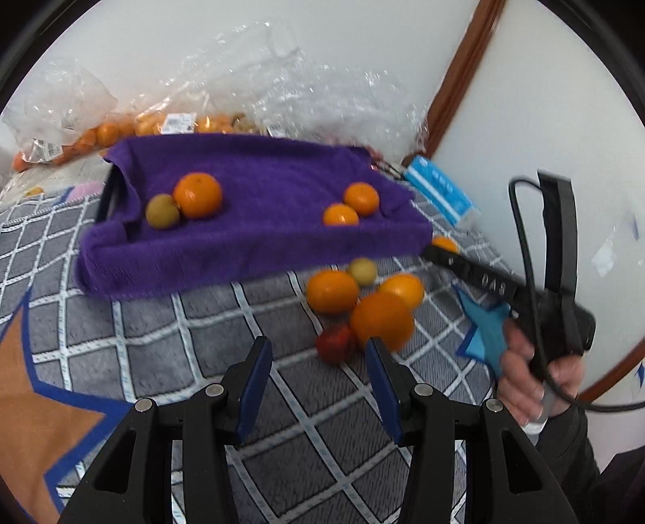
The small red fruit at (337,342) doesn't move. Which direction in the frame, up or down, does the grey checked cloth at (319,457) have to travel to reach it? up
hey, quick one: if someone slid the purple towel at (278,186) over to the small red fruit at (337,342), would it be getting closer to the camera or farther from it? closer
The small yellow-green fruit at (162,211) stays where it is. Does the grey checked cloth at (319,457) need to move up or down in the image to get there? up
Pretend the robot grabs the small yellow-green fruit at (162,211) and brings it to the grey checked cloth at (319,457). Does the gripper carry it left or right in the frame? right
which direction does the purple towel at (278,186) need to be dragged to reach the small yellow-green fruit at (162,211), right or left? left
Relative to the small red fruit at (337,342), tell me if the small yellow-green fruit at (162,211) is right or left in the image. left
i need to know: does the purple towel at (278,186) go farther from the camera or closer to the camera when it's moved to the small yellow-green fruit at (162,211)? closer
